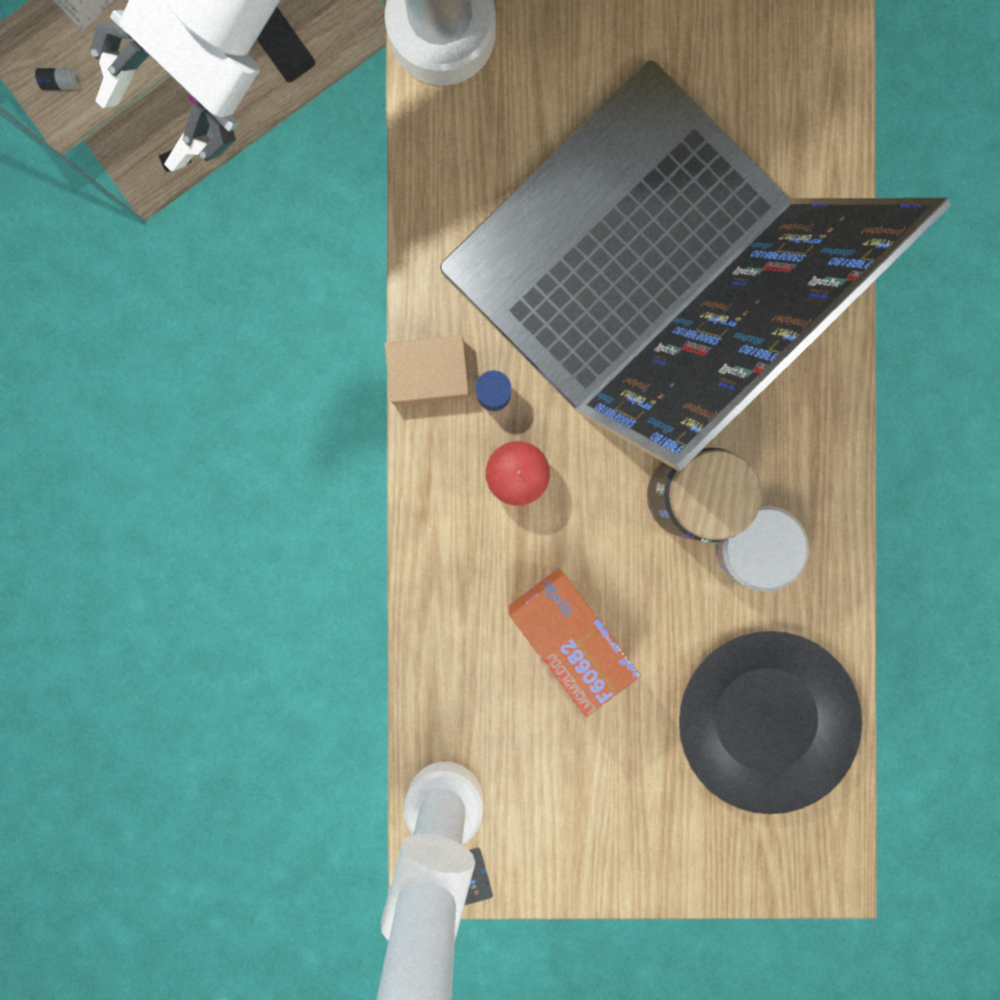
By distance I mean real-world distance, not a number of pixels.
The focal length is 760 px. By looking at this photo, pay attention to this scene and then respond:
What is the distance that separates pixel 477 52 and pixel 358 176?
3.113 feet

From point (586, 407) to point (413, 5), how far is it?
1.321 ft

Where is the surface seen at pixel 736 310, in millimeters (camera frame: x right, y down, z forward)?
(217, -174, 698)

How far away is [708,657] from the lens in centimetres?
76.9

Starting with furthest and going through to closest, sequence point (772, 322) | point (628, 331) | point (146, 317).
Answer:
point (146, 317)
point (628, 331)
point (772, 322)

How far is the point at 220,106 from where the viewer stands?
0.55 metres

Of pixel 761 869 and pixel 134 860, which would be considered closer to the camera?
pixel 761 869

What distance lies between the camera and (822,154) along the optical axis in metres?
0.78

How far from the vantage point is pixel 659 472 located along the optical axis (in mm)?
745

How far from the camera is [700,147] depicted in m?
0.77

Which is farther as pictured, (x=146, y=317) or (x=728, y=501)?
(x=146, y=317)

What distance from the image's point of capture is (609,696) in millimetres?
714

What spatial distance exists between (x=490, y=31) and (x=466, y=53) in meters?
0.03

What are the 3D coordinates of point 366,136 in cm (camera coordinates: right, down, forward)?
(-28.4, -77.4, 162.2)

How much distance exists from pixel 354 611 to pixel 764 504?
104.8 centimetres

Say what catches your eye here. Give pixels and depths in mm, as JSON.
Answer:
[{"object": "can", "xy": [765, 551], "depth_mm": 748}, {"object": "jar", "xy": [705, 496], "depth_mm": 676}]

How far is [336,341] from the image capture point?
1623 mm

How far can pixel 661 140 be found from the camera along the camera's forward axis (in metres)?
0.77
